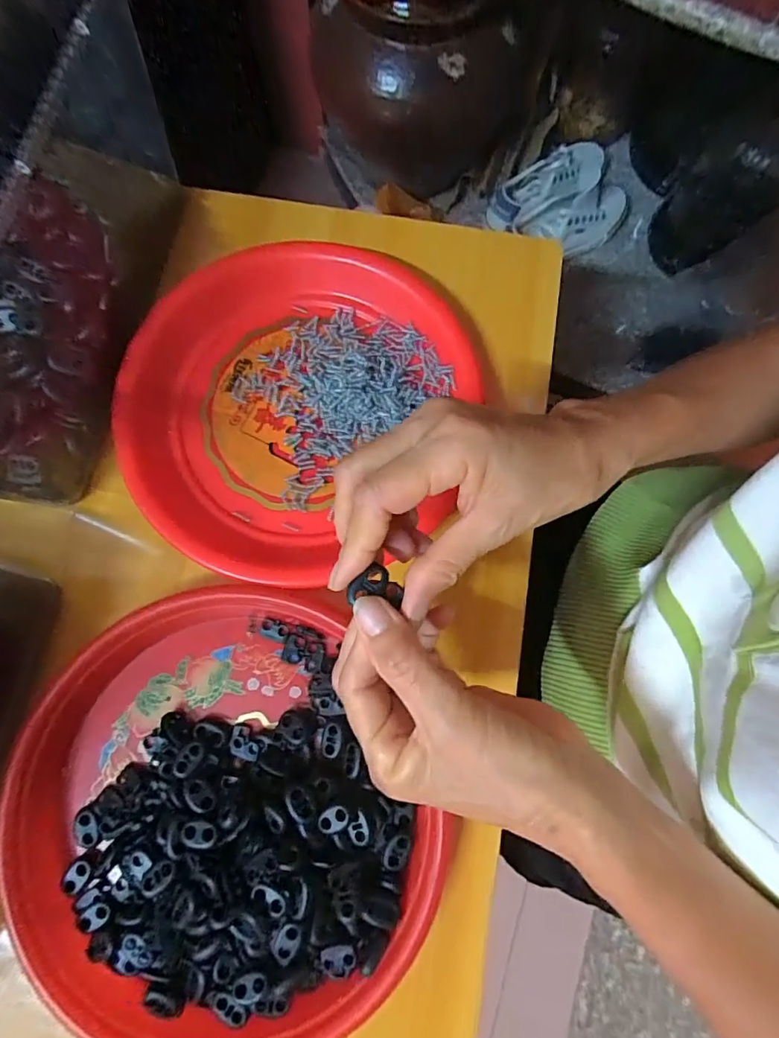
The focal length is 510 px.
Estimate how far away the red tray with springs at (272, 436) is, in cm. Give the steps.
Endpoints: (407, 264), (168, 543)
Real span ≈ 24.2 cm
Span in the image = √((407 − 168)² + (543 − 264)²) = 367 px
Distance = focal length × real span ÷ span in the image = 510 × 24.2 ÷ 367 = 33.6 cm
